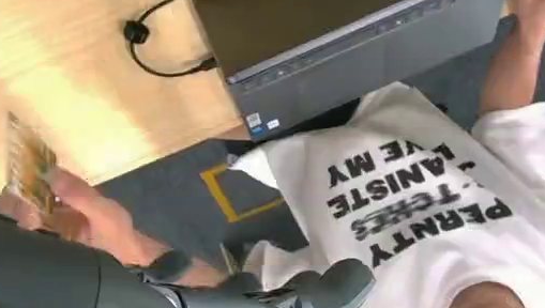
depth of the point at <160, 186>
[cm] approximately 207.9 centimetres
Depth reading at the point at <216, 124>, in cm? approximately 61.3 centimetres
how far away is the point at <160, 186> from the point at <542, 195>
[cm] approximately 166.3 centimetres
I want the depth gap: how far behind the point at <524, 30> is the point at <162, 227>, in cm? approximately 174.6 centimetres
